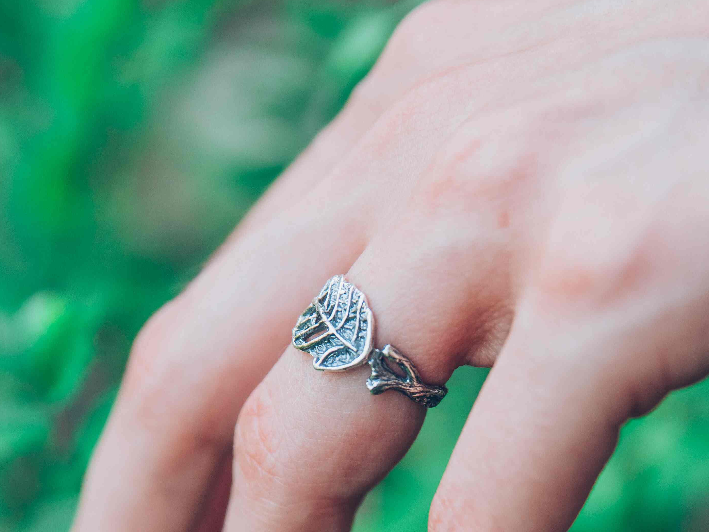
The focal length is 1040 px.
Query: Estimate the camera's range to the silver ring at (355, 343). Tell me briefly.
Result: Roughly 0.131 metres.
Query: Do you think the spot at pixel (200, 420) or the spot at pixel (707, 343) is closer to the camera? Tell me briefly.
Result: The spot at pixel (707, 343) is the nearer one.
Query: Camera distance of the spot at pixel (223, 405)? Tell me briefly.
Result: I'd say 0.151 metres.
Query: Does the gap between the lens and the spot at pixel (451, 85) exceed 0.18 metres? Yes or no?
Result: No.
